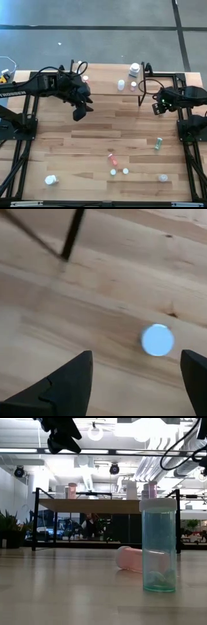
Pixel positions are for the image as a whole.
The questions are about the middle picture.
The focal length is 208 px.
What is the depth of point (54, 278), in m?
0.25
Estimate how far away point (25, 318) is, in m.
0.25
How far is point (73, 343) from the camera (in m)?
0.25
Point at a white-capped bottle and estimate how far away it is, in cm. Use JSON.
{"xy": [158, 340], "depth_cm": 18.1}
